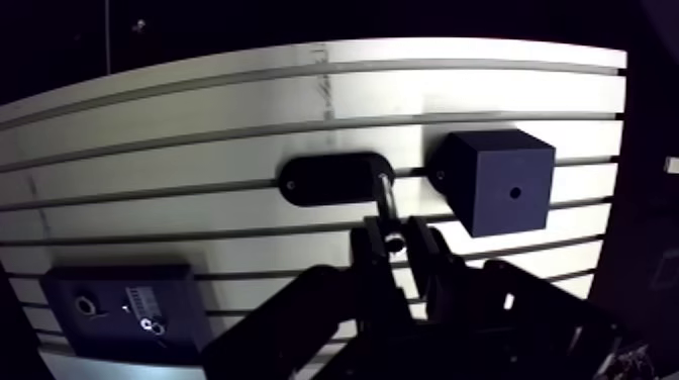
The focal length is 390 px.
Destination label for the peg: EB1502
Q: Camera distance of pixel (447, 67)?
A: 12.9 inches
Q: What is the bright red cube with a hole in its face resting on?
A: The cube with a hole in its face is dark, not bright red, and it rests on a slotted metal surface.
Q: Given pixel (122, 218) and pixel (465, 76), return the one closer to the camera.
A: pixel (465, 76)
Q: How much farther from the camera is the low oval holder @ (323, 179) than the dark cube-shaped block @ (499, 182)?
A: 2.2 inches
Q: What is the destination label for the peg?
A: The destination label for the peg is EB1502.
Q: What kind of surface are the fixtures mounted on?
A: They are on a pale metal plate with long parallel slots.
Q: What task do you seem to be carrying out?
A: I seem to be inserting a metal peg into a hole or pulling it out of one.
Q: What's the distance between the dark cube-shaped block @ (499, 182) and pixel (184, 312)?
A: 13.9 inches
